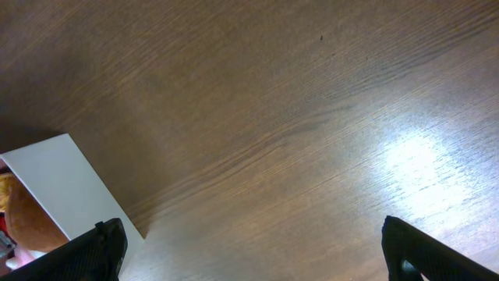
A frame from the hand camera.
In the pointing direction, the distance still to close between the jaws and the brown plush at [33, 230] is 15.6 centimetres.
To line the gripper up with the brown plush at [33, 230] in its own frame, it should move 25.9 centimetres to the left and 15.4 centimetres down.
